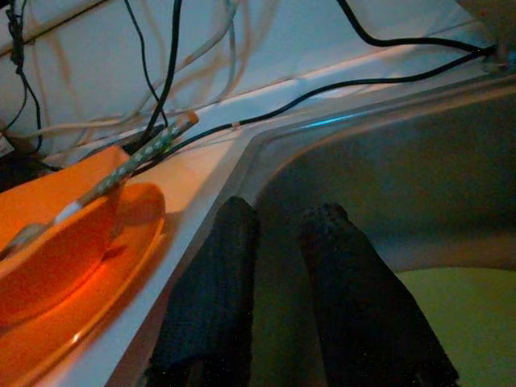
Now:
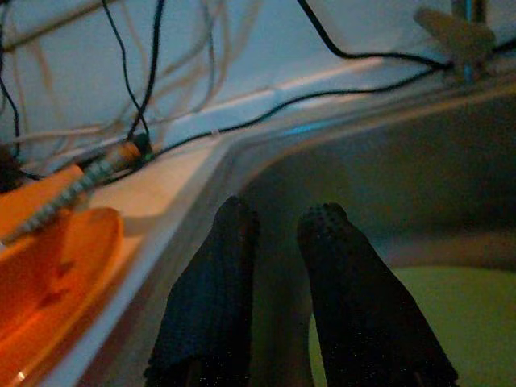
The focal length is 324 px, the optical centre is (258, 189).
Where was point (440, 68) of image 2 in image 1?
[482, 54]
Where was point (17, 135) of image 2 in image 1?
[39, 128]
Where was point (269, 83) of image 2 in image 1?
[292, 73]
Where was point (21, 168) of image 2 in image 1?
[43, 160]
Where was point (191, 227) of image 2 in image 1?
hidden
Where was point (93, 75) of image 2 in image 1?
[112, 67]
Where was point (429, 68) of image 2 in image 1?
[469, 54]
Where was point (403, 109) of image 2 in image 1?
[438, 100]
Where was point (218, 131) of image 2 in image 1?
[239, 124]
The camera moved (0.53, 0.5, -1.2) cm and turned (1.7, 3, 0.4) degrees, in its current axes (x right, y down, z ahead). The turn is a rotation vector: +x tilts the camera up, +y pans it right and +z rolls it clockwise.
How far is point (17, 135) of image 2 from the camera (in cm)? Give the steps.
Same point in image 1: (39, 128)
Lens distortion: small
With the camera's turn undone = (39, 128) rotated by (-1.7, -3, -0.4) degrees = (14, 137)
Parallax in x = 14 − 17 = -3 px, too small to triangulate
Depth by eye ≈ 51.1 cm
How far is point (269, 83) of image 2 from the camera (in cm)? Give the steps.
Same point in image 1: (292, 73)
Lens distortion: small
With the camera's turn undone = (292, 73) rotated by (-1.7, -3, -0.4) degrees = (274, 84)
Parallax in x = 274 − 269 = 5 px, too small to triangulate
Depth by eye ≈ 40.4 cm
